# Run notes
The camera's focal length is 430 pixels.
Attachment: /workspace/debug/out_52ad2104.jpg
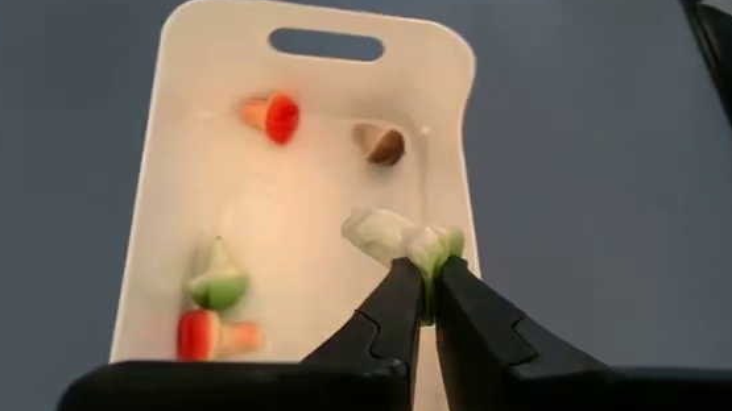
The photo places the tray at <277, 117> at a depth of 23.6 centimeters.
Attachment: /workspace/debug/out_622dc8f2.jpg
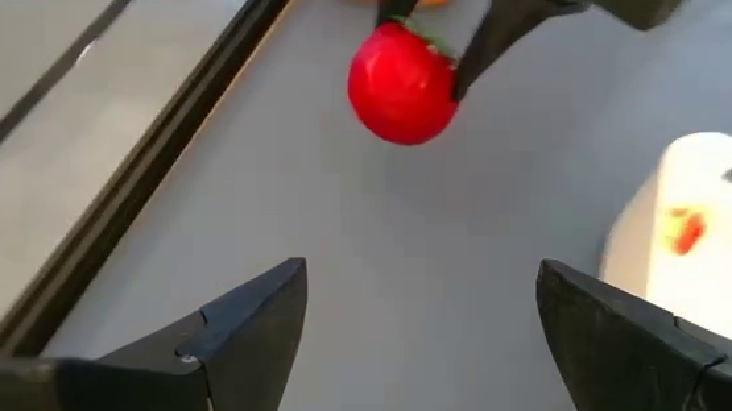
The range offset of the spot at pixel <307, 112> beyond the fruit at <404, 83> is 11.1 centimeters.
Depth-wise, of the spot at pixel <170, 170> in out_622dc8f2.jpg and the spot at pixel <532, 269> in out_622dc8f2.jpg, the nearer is the spot at pixel <532, 269> in out_622dc8f2.jpg.
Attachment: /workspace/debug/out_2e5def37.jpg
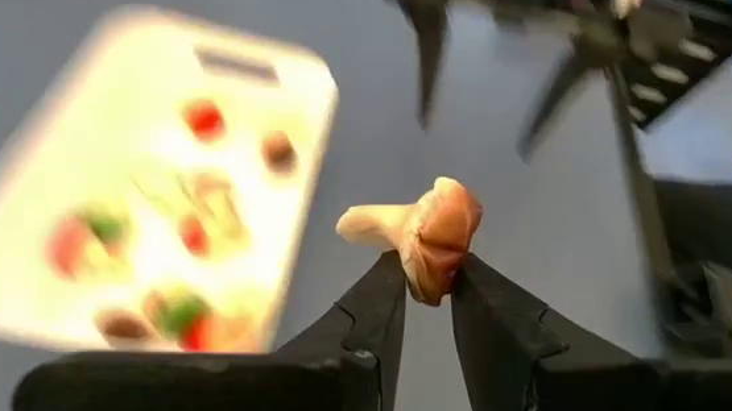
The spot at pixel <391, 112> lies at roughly 37.7 centimeters from the camera.
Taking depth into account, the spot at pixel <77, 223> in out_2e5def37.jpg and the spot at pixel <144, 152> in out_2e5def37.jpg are 7.2 centimeters apart.
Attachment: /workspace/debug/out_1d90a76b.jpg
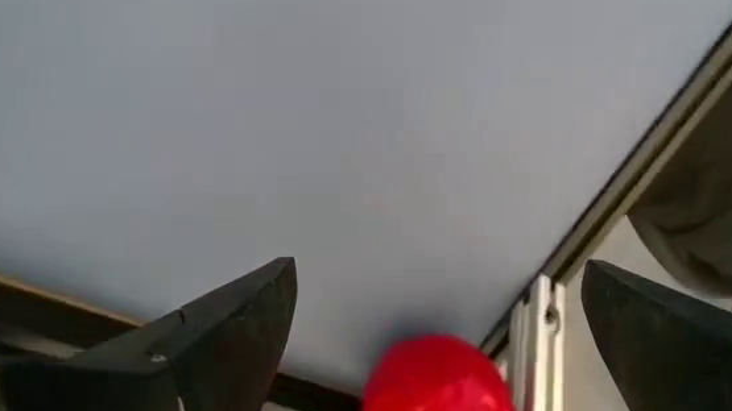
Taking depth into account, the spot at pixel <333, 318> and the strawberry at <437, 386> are 5.8 centimeters apart.
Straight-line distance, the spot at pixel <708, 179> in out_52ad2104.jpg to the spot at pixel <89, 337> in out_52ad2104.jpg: 42.1 centimeters.
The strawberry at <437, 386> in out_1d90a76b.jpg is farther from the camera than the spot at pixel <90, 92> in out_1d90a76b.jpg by 2.6 centimeters.
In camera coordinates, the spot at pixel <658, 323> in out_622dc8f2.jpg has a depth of 6.8 centimeters.
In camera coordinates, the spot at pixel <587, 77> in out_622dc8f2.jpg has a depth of 33.2 centimeters.
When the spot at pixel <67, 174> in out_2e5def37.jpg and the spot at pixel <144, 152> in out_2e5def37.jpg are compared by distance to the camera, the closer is the spot at pixel <67, 174> in out_2e5def37.jpg.
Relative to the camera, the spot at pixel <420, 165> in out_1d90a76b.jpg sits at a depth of 18.4 centimeters.
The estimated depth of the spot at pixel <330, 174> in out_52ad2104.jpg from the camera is 25.2 centimeters.
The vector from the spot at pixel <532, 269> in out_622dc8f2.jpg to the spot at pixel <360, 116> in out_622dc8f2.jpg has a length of 14.4 centimeters.
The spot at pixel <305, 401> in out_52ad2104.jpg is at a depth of 3.6 centimeters.
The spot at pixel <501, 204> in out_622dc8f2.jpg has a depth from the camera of 28.8 centimeters.
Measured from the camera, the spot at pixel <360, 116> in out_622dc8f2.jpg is 24.1 centimeters away.
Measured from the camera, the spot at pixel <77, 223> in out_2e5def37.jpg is 25.7 centimeters away.
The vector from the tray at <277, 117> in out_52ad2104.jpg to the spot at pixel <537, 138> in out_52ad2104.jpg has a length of 18.1 centimeters.
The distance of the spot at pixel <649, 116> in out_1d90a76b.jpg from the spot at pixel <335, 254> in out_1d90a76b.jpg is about 16.2 centimeters.
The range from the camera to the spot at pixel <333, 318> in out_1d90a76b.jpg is 20.6 centimeters.
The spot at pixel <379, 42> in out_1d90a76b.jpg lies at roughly 16.2 centimeters from the camera.
